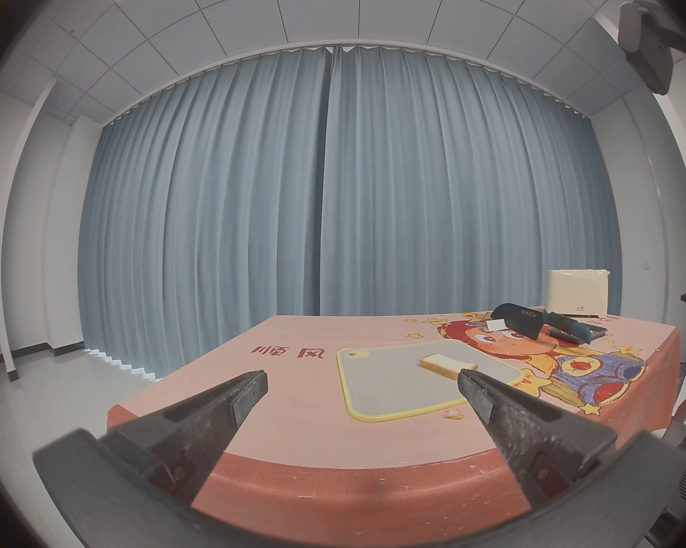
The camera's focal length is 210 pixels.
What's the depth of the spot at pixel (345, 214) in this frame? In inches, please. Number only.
47.6

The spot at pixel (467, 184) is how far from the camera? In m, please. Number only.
1.163

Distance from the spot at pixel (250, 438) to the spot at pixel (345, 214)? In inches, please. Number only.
46.5

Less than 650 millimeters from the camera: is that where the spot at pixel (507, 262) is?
no

